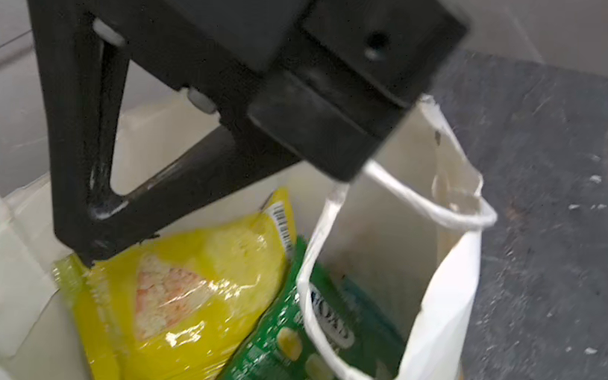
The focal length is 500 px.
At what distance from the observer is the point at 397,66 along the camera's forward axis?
69 millimetres

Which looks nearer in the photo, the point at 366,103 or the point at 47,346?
the point at 366,103

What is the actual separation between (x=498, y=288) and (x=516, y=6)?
452mm

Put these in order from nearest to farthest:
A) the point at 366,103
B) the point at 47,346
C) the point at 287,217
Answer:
the point at 366,103
the point at 47,346
the point at 287,217

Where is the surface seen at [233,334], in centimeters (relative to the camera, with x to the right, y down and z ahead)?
(-3.7, 7.0, 25.8)

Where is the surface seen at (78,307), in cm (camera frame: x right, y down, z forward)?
(-11.3, 5.5, 24.7)

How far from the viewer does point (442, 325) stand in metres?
0.13

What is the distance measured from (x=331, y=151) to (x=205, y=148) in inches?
1.89

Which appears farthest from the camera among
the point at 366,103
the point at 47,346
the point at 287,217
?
the point at 287,217

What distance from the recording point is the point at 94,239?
13.3 cm

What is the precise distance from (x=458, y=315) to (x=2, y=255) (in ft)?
0.63

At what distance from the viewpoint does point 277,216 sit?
0.951 feet

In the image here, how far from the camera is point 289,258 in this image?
0.937 feet

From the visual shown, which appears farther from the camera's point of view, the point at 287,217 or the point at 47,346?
the point at 287,217

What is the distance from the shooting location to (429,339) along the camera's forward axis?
124 mm

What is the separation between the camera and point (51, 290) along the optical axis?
0.784 ft

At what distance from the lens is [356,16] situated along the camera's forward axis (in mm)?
67

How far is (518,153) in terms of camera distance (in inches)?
22.16

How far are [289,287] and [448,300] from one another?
0.455ft

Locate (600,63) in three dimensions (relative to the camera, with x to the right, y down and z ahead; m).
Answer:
(0.399, -0.158, 0.694)
